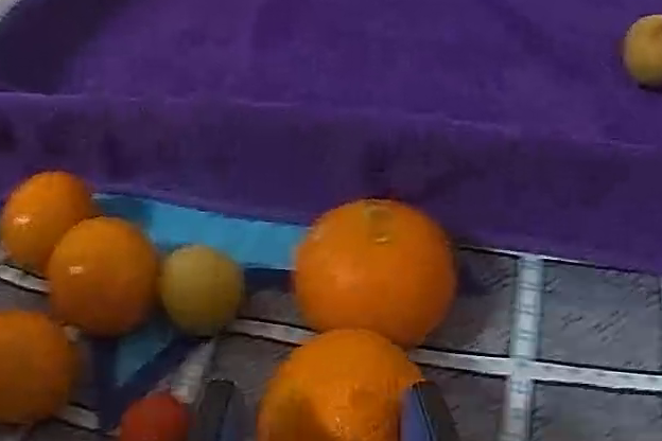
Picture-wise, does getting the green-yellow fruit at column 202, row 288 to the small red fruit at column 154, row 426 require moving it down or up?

Down.

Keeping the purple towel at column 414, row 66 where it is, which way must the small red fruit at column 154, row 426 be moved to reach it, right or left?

Right.

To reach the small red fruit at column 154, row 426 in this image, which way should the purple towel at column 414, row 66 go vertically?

Down.

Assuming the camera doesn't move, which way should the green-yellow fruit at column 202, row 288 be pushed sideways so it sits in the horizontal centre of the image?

Right.

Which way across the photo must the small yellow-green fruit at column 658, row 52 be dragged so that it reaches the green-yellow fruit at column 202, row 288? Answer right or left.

Left.

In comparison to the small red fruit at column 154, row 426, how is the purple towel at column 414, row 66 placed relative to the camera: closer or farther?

Farther.

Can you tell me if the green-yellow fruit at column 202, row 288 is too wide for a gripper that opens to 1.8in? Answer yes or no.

No.

